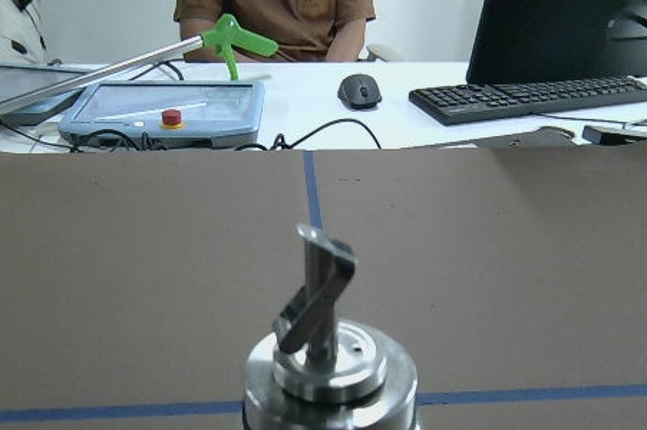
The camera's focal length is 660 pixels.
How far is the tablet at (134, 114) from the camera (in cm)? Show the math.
Actual size ≈ 29.5 cm
Opposite edges: (65, 114), (260, 114)
Size in the image = 260 − 65 = 195 px
Distance from the camera = focal length × actual size / size in the image = 660 × 29.5 / 195 = 99.8 cm
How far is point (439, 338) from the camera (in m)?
0.473
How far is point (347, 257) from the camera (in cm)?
16.9
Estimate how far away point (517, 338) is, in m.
0.475
